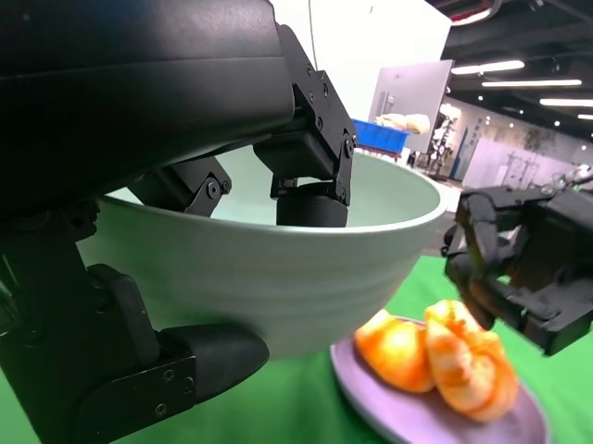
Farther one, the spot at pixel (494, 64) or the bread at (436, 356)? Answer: spot at pixel (494, 64)
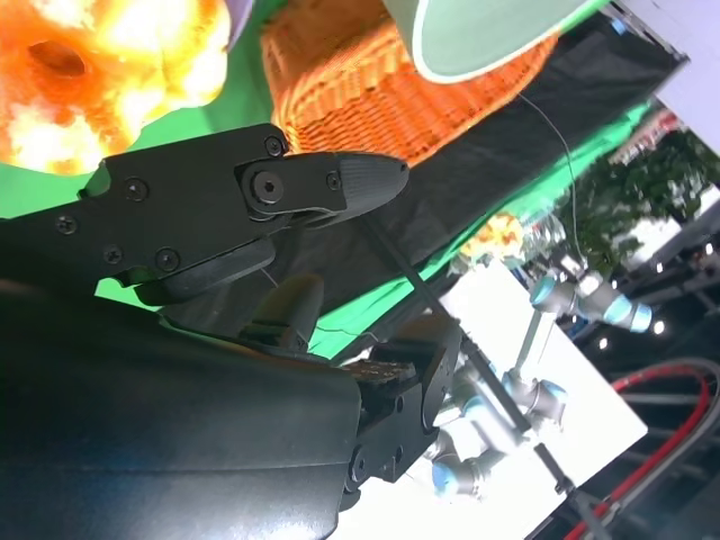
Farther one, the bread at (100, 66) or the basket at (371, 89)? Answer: basket
